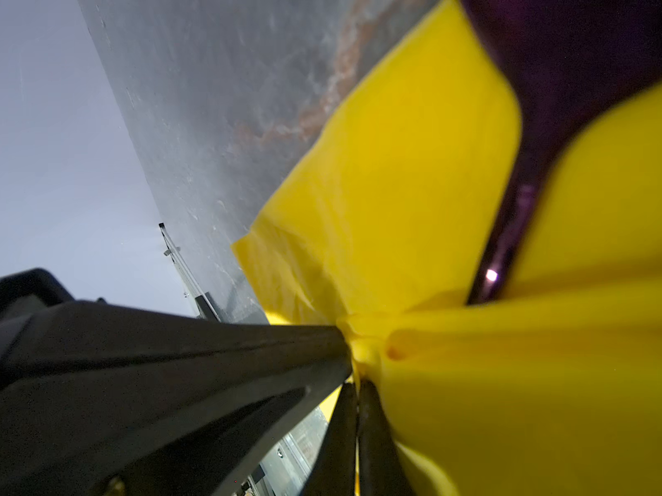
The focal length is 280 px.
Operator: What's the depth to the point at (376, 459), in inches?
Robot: 2.5 inches
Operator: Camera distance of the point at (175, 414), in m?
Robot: 0.067 metres
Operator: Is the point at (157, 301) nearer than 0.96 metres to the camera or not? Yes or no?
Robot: yes
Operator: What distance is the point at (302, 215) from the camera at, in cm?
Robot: 8.3 centimetres
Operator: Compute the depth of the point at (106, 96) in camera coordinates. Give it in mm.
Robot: 420 millimetres
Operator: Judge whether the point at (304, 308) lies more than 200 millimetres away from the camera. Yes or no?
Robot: no
